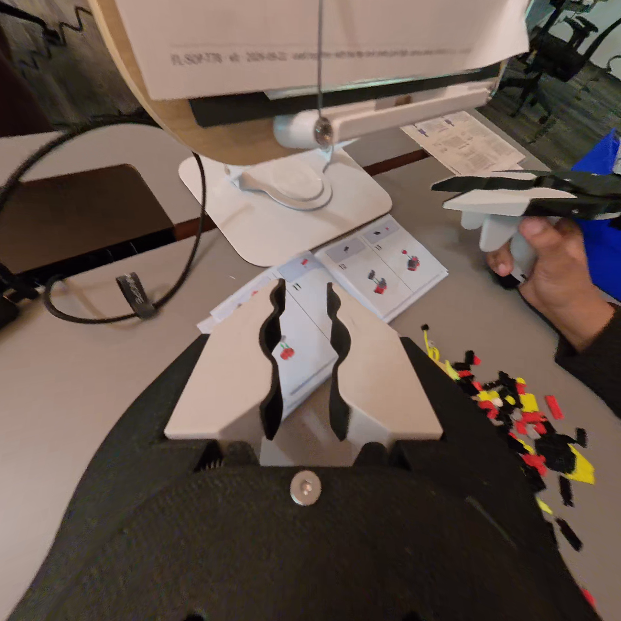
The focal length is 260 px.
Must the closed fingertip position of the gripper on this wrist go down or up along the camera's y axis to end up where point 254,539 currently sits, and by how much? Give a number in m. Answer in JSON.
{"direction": "down", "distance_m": 0.053}

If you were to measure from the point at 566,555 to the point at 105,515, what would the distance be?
32.3 centimetres

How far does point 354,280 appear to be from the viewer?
272 mm

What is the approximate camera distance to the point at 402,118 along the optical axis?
0.163 m

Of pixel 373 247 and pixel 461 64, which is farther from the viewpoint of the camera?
pixel 373 247

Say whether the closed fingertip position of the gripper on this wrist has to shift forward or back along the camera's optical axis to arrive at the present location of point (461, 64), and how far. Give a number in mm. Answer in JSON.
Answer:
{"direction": "forward", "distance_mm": 38}

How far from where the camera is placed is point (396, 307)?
273 millimetres

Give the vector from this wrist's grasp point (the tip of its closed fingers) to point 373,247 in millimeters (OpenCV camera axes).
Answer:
(74, -60, 153)

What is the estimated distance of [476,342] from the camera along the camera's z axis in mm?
278

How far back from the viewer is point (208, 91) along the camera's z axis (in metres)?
0.101

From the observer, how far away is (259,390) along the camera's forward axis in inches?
2.93

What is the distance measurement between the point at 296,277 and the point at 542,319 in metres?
0.311

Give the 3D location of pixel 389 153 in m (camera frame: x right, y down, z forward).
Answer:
(0.124, -0.245, 0.407)

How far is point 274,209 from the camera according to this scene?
0.949 ft

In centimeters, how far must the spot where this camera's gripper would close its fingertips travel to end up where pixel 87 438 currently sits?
17.1

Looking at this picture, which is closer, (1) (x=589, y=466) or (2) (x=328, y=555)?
(2) (x=328, y=555)

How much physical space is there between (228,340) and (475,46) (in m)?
0.270

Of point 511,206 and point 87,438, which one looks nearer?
point 87,438

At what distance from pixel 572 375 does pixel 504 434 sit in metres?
0.139

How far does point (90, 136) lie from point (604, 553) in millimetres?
610

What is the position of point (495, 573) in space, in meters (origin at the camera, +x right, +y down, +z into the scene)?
(0.029, 0.041, 0.040)

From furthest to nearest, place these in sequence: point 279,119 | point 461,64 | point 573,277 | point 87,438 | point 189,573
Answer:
point 573,277 > point 461,64 > point 87,438 > point 279,119 > point 189,573

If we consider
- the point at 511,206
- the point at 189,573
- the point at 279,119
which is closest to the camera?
the point at 189,573

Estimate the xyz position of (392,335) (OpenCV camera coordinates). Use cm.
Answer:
(3.0, 0.9, 9.6)

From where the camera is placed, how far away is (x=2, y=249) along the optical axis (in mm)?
204

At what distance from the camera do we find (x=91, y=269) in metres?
0.225

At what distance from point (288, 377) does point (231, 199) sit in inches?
7.86
